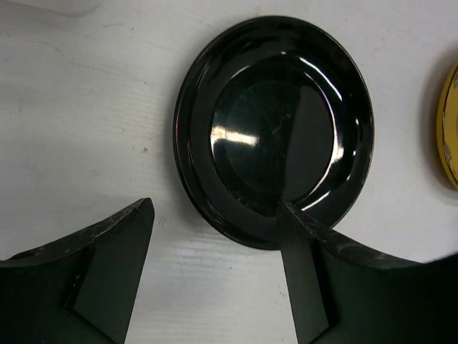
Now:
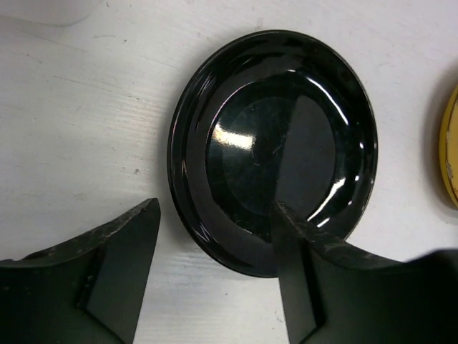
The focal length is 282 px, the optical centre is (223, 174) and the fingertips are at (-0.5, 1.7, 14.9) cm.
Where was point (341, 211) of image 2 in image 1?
[339, 187]
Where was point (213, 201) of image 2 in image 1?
[217, 178]
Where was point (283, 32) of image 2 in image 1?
[278, 18]
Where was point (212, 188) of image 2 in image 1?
[215, 166]
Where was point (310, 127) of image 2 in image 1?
[307, 108]
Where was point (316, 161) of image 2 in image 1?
[314, 141]
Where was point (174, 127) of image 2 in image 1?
[179, 109]
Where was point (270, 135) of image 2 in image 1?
[269, 116]
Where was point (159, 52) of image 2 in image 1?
[164, 39]
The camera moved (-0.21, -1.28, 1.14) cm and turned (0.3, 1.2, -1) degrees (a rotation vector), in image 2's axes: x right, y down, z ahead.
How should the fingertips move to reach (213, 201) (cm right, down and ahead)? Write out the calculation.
Same point in image 1: (217, 178)
Lens distortion: small
With the camera's turn undone = (217, 178) rotated by (-0.3, -1.2, 1) degrees = (211, 179)
Parallax in y = 179 - 201 = -22 px
Pixels from centre = 179 - 174 = 5 px
Depth = (focal length * move down - pixels from centre * move ahead) / parallax = (282 * (-1.28) - 5 * 1.14) / (-22) = (-360.96 - 5.7) / (-22) = -366.66 / (-22) = 16.7 cm
Right of the camera = (x - centre x) * depth / focal length = (213 - 223) * 16.7 / 282 = -0.6 cm
Down from the camera = (y - centre y) * depth / focal length = (201 - 174) * 16.7 / 282 = 1.6 cm
From the fingertips = (right, down, depth) - fingertips = (-0.6, 1.6, 16.7) - (-0.5, 1.7, 14.9) = (-0.1, -0.1, 1.8) cm
Would closing now pinch that exact spot? maybe
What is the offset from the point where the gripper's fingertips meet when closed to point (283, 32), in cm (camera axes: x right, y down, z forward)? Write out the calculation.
Same point in image 1: (278, 18)
Lens distortion: small
With the camera's turn undone = (278, 18) rotated by (-0.3, -1.2, 1) degrees = (274, 21)
Parallax in y = 21 - 32 = -11 px
Pixels from centre = 21 - 174 = -153 px
Depth = (focal length * move down - pixels from centre * move ahead) / parallax = (282 * (-1.28) - (-153) * 1.14) / (-11) = (-360.96 - (-174.42)) / (-11) = -186.54 / (-11) = 17.0 cm
Right of the camera = (x - centre x) * depth / focal length = (283 - 223) * 17.0 / 282 = 3.6 cm
Down from the camera = (y - centre y) * depth / focal length = (32 - 174) * 17.0 / 282 = -8.6 cm
From the fingertips = (right, down, depth) - fingertips = (3.6, -8.6, 17.0) - (-0.5, 1.7, 14.9) = (4.1, -10.3, 2.1) cm
Would closing now pinch that exact spot? no
